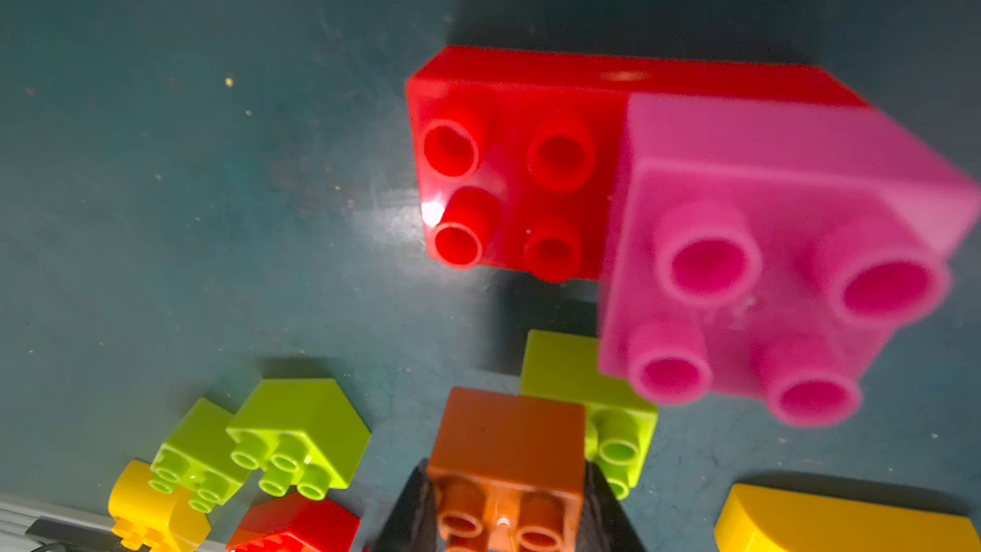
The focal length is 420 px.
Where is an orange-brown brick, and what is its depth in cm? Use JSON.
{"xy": [505, 465], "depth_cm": 8.3}
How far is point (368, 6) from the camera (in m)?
0.077
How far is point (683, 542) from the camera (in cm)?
16.2
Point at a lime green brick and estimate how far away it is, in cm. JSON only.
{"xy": [559, 376], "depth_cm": 10.0}
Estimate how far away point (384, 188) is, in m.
0.098
